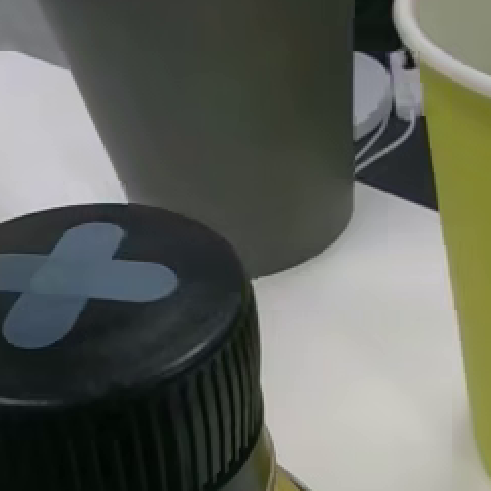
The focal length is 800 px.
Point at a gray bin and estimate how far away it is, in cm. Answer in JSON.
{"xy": [212, 33], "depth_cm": 41.8}
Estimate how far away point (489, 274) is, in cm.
28.3
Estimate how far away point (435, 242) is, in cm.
53.2
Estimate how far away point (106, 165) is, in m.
0.727
